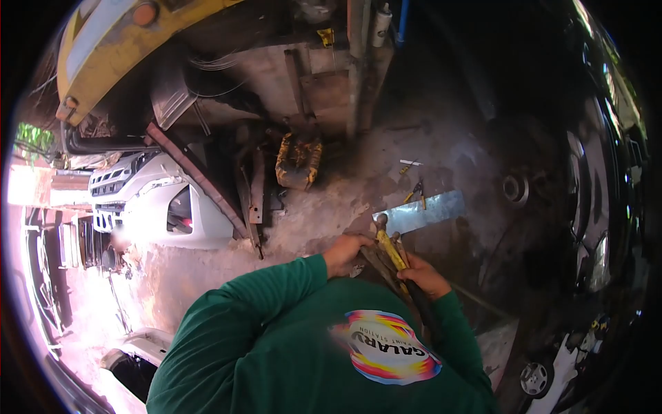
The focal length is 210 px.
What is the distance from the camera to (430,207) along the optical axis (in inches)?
57.49

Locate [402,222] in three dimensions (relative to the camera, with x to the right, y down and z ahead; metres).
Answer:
(0.495, 0.091, 1.450)

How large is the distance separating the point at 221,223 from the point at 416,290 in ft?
3.841

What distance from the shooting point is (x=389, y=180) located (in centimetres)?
147.3

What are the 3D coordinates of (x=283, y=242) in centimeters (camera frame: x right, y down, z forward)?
(-35.0, 23.4, 146.5)

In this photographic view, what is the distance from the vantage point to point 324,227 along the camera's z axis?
145.3cm

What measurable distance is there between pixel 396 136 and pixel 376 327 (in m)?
1.477

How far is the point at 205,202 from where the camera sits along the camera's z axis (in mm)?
1079

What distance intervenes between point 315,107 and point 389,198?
79.0 cm

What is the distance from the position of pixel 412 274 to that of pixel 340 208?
102.4 cm

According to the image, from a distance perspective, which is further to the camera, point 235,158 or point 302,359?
point 235,158

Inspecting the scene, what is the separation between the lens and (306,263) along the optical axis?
16.48 inches

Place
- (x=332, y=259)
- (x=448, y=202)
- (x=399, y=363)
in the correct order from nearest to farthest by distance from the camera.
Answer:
(x=399, y=363), (x=332, y=259), (x=448, y=202)

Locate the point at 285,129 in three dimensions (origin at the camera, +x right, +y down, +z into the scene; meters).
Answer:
(-0.326, -0.552, 1.367)

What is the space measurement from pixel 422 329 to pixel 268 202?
126.6cm

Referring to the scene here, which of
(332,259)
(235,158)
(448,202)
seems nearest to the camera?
(332,259)

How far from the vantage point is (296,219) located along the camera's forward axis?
1.470 m

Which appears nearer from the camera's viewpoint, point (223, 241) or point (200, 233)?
point (200, 233)

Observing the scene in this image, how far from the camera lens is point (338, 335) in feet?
0.782

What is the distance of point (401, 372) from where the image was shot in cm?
19.4

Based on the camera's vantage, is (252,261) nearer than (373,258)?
No

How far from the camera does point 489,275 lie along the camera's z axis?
138.1 centimetres

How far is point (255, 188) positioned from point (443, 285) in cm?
116.1
